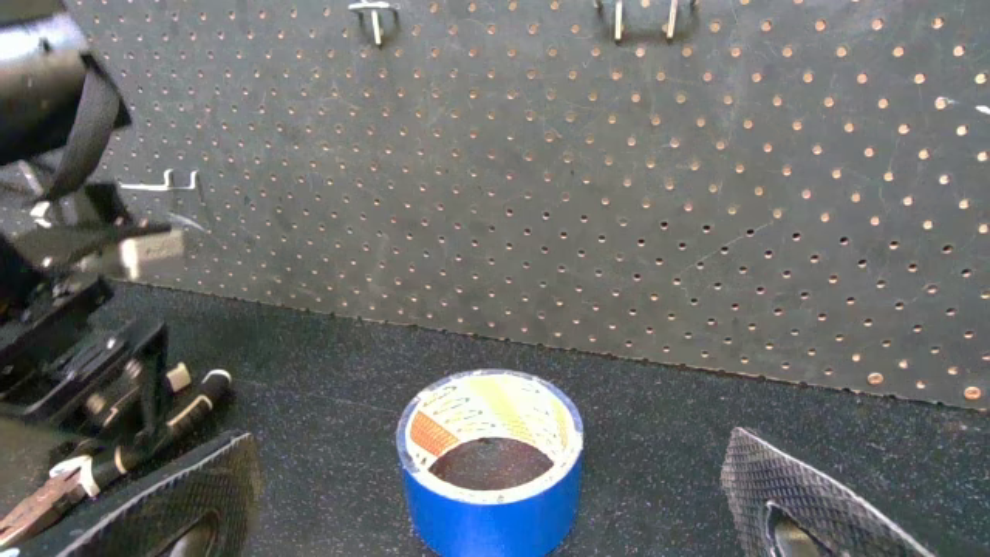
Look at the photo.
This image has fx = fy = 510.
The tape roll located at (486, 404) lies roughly 19.9 cm from the fingertips.
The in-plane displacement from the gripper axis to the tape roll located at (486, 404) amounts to 0.6 cm to the left and 12.7 cm down.
